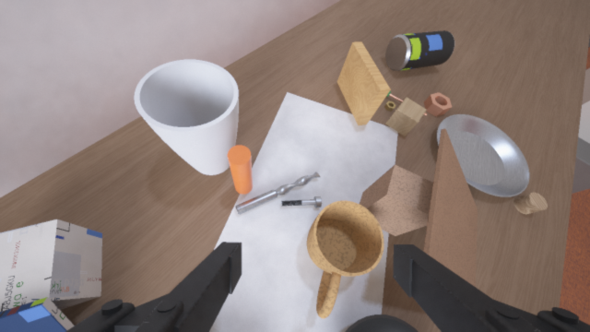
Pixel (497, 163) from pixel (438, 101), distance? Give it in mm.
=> 149
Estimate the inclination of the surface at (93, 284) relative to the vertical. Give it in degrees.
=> 0
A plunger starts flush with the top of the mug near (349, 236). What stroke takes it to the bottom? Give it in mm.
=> 56
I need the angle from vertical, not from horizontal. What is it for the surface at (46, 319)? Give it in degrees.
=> 38
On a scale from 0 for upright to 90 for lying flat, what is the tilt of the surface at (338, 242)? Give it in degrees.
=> 90
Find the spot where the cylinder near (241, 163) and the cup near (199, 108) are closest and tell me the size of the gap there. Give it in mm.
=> 10
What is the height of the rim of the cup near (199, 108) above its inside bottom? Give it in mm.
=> 122
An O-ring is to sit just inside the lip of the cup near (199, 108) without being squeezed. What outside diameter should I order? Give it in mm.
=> 82
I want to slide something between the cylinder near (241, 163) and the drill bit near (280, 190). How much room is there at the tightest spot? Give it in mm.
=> 12
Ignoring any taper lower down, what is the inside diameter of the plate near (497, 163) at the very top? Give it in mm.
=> 158
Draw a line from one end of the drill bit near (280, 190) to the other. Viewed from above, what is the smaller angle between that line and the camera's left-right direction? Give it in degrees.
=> 28
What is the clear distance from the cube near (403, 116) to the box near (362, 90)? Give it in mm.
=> 37
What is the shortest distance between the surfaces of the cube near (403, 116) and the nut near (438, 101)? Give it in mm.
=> 52
